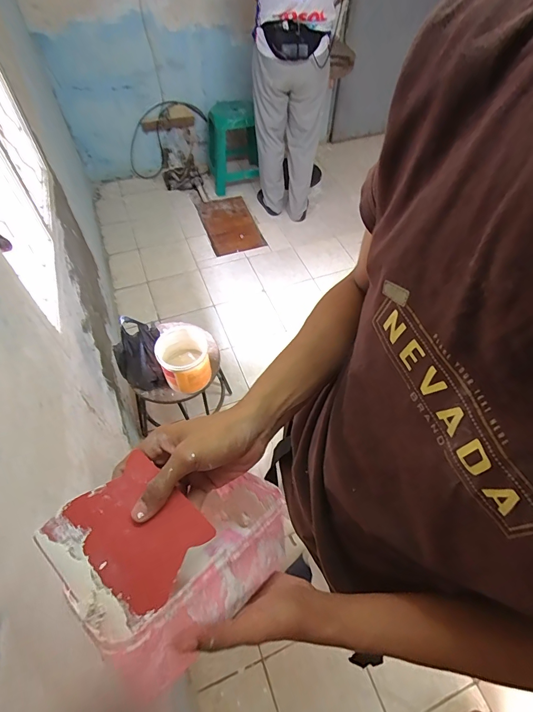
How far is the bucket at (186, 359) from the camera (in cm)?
119.0
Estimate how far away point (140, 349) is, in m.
1.089
